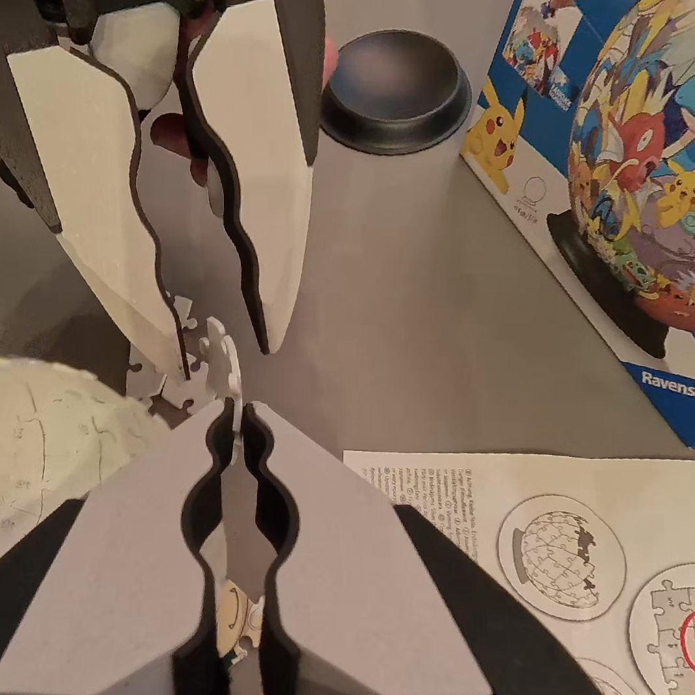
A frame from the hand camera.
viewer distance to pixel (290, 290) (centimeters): 17
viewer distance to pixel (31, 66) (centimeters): 13
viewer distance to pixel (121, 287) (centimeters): 15
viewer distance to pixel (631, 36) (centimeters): 23
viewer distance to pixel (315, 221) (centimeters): 30
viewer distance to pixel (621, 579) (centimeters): 22
